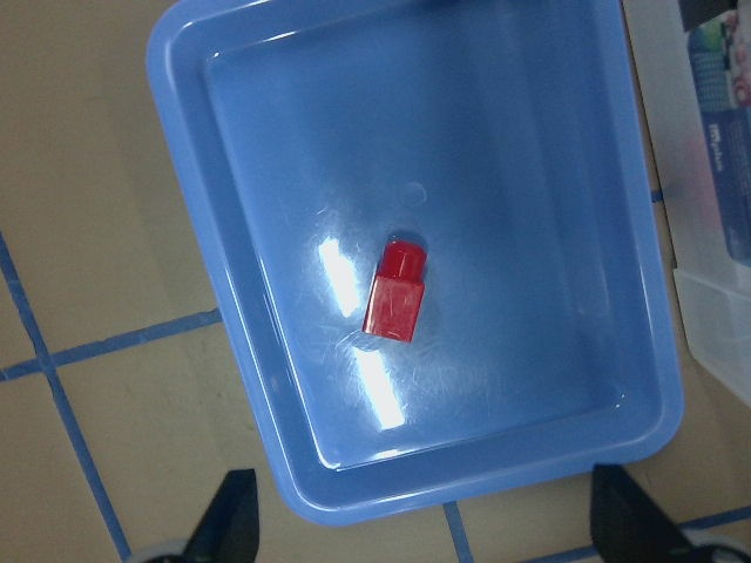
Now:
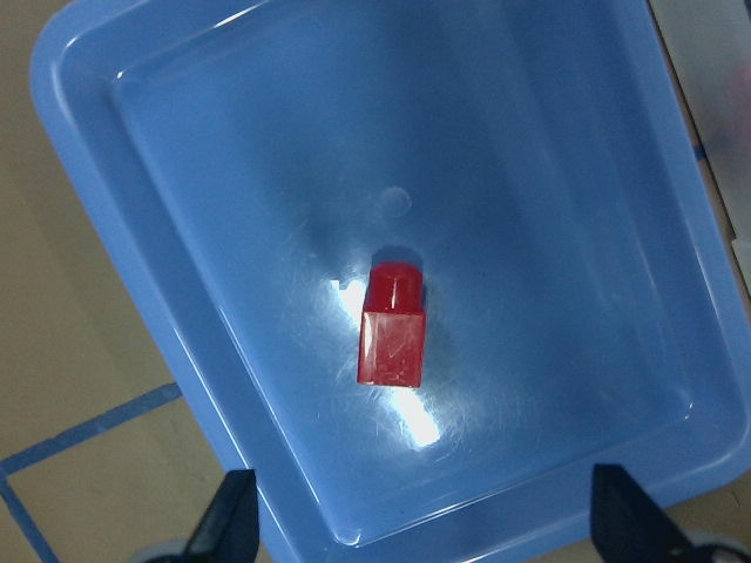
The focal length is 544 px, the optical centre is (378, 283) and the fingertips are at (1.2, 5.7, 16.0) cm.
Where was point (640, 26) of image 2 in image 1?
[623, 89]
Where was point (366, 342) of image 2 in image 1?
[374, 300]
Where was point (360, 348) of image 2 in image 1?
[369, 305]
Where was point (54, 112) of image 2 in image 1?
[161, 78]
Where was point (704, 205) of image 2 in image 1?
[653, 237]
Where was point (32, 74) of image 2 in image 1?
[149, 46]
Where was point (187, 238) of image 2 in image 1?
[242, 195]
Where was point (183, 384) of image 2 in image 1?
[225, 312]
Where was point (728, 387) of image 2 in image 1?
[651, 387]
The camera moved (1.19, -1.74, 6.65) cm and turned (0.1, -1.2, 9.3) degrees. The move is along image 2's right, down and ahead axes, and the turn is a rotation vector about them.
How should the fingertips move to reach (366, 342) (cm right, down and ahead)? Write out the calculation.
Match in image 1: (374, 300)
Lens distortion: small
Corrected for the turn = (374, 300) rotated by (-0.1, 1.2, -9.3) degrees = (388, 300)
Shift in y = 300 - 342 = -42 px
Pixels from centre = 300 - 283 = 17 px
Depth = (focal length × move down - pixels from centre × move ahead) / shift = (544 × (-1.74) - 17 × 6.65) / (-42) = (-946.56 - 113.05) / (-42) = -1059.61 / (-42) = 25.2 cm
Right of the camera = (x - centre x) × depth / focal length = (366 - 378) × 25.2 / 544 = -0.6 cm
Down from the camera = (y - centre y) × depth / focal length = (342 - 283) × 25.2 / 544 = 2.7 cm
Offset = (right, down, depth) - fingertips = (-0.6, 2.7, 25.2) - (1.2, 5.7, 16.0) = (-1.8, -3.0, 9.2) cm
Between the fingers? no
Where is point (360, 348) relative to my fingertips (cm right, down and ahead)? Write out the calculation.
Match in image 1: (369, 305)
Lens distortion: small
Corrected for the turn = (369, 305) rotated by (-0.1, 1.2, -9.3) degrees = (384, 306)
Shift in y = 306 - 348 = -42 px
Pixels from centre = 306 - 283 = 23 px
Depth = (focal length × move down - pixels from centre × move ahead) / shift = (544 × (-1.74) - 23 × 6.65) / (-42) = (-946.56 - 152.95) / (-42) = -1099.51 / (-42) = 26.2 cm
Right of the camera = (x - centre x) × depth / focal length = (360 - 378) × 26.2 / 544 = -0.9 cm
Down from the camera = (y - centre y) × depth / focal length = (348 - 283) × 26.2 / 544 = 3.1 cm
Offset = (right, down, depth) - fingertips = (-0.9, 3.1, 26.2) - (1.2, 5.7, 16.0) = (-2.1, -2.6, 10.2) cm
Between the fingers? no
